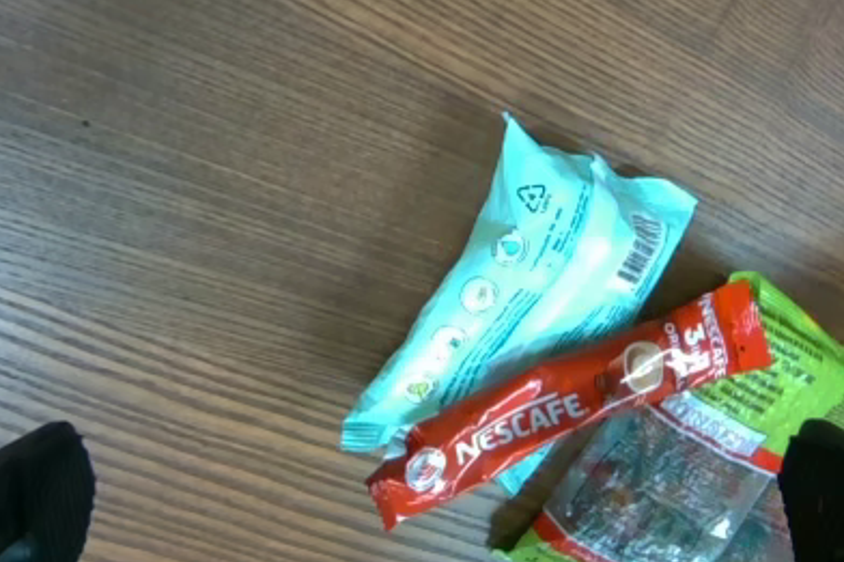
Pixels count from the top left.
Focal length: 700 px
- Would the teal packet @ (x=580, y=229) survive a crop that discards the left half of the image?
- Yes.
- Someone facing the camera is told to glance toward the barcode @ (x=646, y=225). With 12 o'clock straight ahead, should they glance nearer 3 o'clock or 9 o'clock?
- 9 o'clock.
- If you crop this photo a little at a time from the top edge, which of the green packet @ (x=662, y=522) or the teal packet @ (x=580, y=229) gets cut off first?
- The teal packet.
